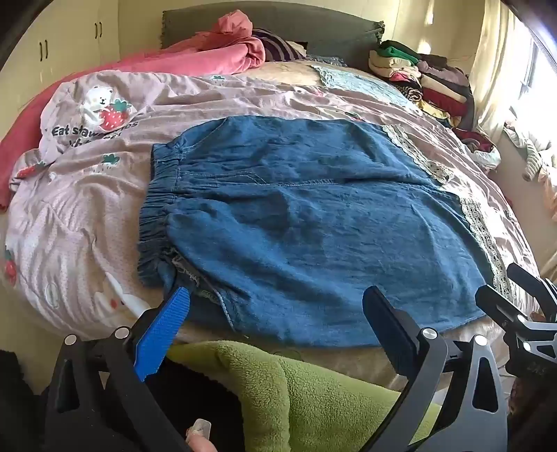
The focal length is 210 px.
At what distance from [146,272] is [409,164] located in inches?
17.43

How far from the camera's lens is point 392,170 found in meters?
0.266

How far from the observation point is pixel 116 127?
320 mm

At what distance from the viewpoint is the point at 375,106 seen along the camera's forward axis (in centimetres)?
54.2

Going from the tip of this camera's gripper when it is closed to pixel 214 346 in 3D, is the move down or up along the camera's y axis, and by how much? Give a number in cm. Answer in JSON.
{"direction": "down", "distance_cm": 3.8}

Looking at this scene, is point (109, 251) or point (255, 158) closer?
point (109, 251)

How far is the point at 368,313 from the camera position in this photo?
0.093 meters

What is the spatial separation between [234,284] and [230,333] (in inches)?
1.50

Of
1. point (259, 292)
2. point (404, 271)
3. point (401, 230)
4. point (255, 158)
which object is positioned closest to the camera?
point (259, 292)

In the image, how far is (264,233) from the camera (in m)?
0.193

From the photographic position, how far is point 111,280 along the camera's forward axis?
0.157 m

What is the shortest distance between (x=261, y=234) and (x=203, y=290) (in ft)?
0.237

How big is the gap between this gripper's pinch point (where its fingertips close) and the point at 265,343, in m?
0.050

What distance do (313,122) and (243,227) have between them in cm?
25.9

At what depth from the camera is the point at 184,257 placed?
0.154 metres

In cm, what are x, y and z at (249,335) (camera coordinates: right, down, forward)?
(-1.9, 7.5, 13.7)

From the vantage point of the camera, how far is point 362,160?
10.87 inches

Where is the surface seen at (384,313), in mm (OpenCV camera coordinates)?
(47, 37, 79)

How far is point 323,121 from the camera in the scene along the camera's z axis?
364 millimetres

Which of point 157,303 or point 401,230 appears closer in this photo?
point 157,303

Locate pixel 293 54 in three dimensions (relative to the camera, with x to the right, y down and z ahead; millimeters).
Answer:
(129, -1285, 1174)

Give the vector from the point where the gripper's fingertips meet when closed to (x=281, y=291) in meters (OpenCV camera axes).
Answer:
(0.004, 0.013, 0.030)

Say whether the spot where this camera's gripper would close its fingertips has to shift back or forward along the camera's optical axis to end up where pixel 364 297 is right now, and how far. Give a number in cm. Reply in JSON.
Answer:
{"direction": "back", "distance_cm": 3.1}

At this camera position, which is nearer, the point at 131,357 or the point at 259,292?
the point at 131,357

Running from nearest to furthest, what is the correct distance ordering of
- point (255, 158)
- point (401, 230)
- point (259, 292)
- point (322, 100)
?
point (259, 292)
point (401, 230)
point (255, 158)
point (322, 100)

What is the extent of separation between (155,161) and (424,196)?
380 millimetres

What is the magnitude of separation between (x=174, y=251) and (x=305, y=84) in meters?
0.774
